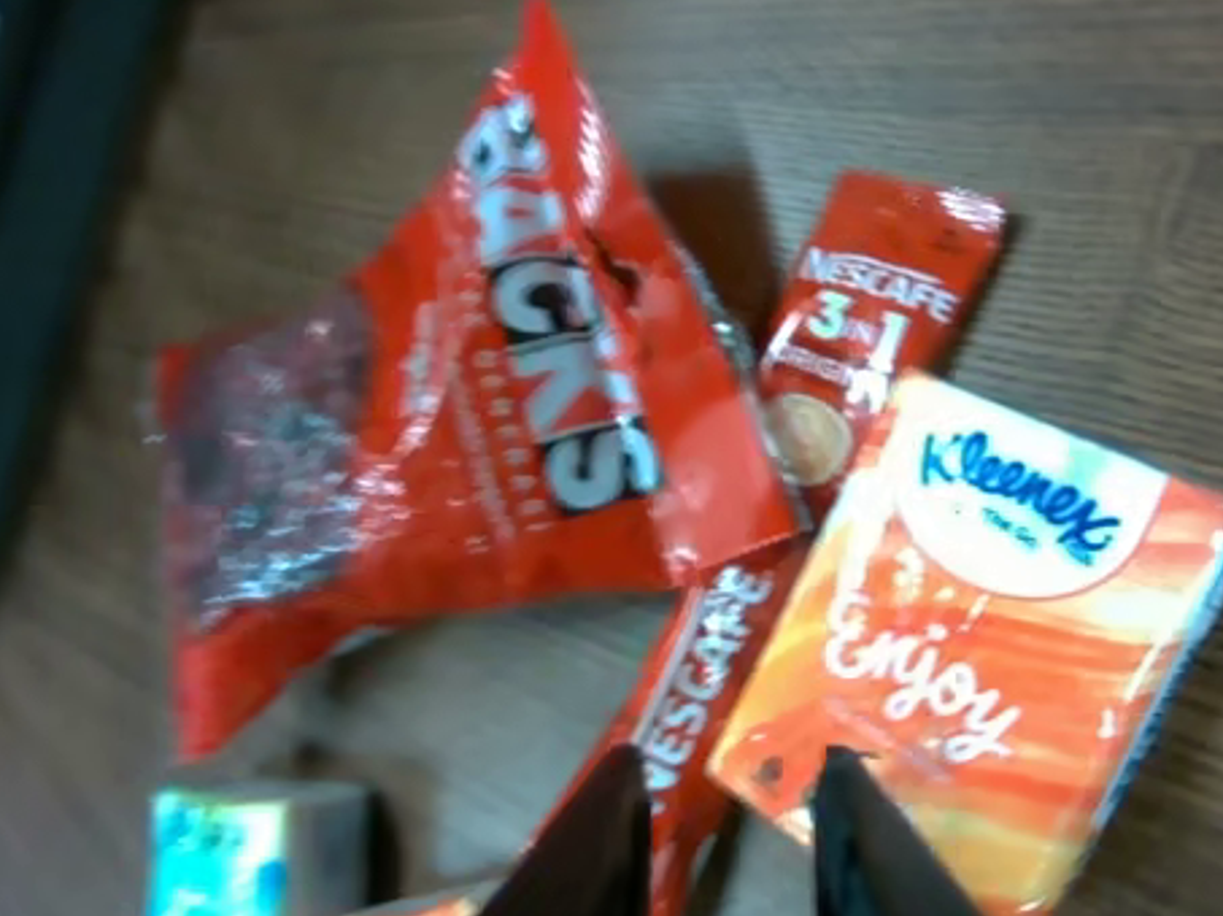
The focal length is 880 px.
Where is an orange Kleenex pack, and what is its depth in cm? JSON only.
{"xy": [1011, 630], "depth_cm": 12.4}
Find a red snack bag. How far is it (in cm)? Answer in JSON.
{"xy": [419, 441], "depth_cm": 16.4}
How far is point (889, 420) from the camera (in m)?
0.138
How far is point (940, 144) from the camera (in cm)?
16.7
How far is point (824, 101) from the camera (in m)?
0.180
